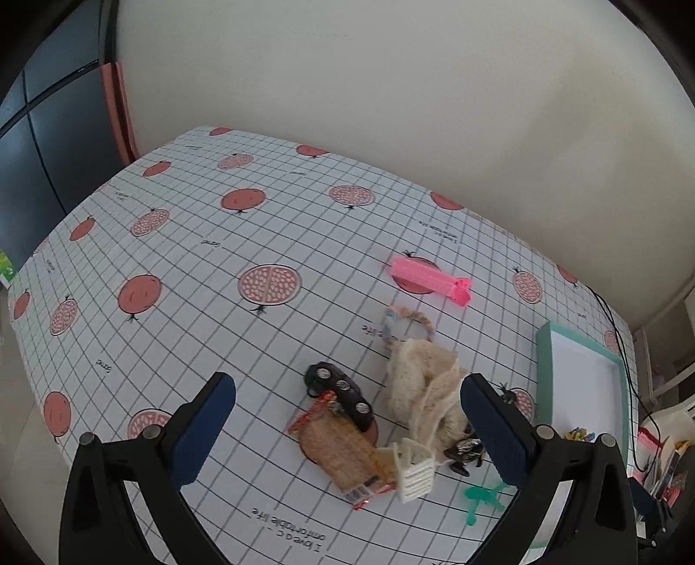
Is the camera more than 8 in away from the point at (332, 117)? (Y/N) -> Y
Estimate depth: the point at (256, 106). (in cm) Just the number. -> 52.8
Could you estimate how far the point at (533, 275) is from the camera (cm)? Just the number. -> 37.4
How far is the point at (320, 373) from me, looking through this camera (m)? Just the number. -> 0.215
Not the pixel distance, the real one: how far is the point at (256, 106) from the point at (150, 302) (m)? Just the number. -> 0.565
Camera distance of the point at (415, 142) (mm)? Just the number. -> 448
